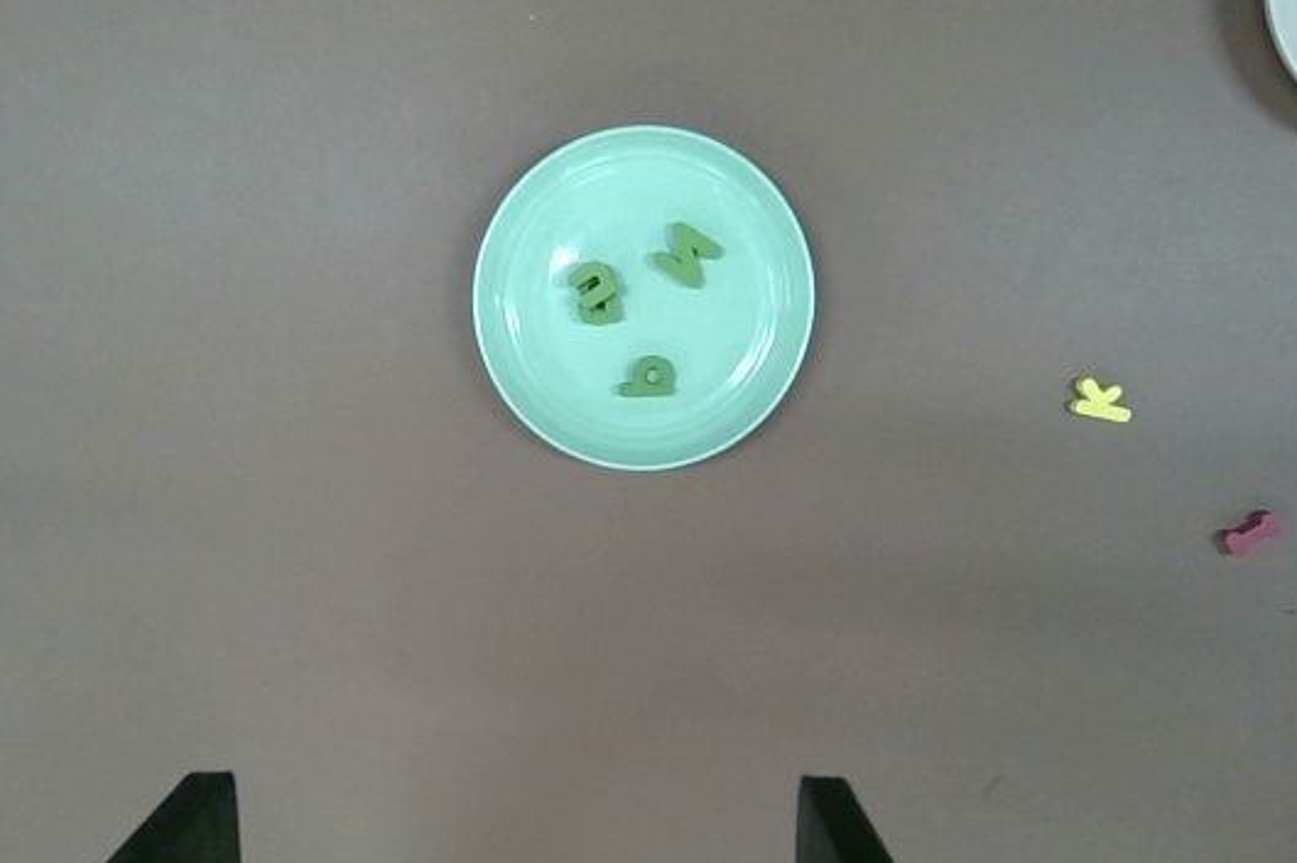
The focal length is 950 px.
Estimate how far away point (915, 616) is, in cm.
61.2
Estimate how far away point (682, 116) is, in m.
0.560
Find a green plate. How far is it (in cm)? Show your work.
Location: (609, 197)
Edge pixels: (643, 128), (643, 469)
Span in the image = 469 - 128 = 341 px
Real span: about 19.8 cm
Distance from the camera = focal length * real span / span in the image = 950 * 19.8 / 341 = 55.2 cm
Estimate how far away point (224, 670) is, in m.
0.646
